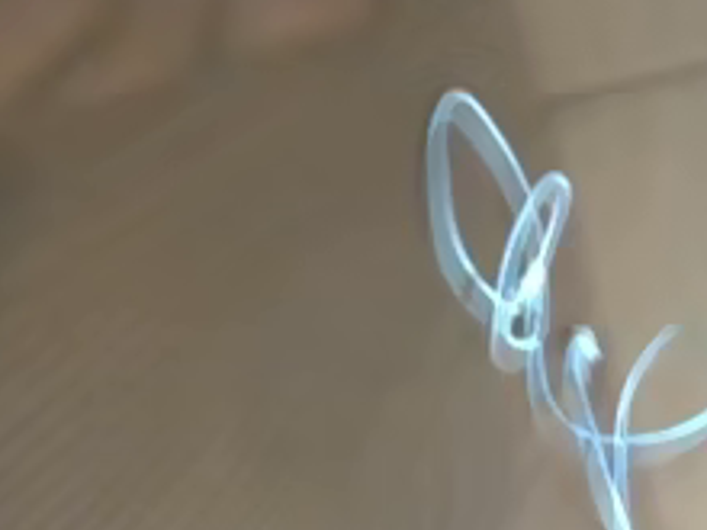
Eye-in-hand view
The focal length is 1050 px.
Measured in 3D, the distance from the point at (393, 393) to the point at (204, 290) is 94 millimeters.
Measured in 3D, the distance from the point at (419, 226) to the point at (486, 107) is 111 millimeters.
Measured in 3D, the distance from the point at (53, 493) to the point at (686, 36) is 398 millimeters.
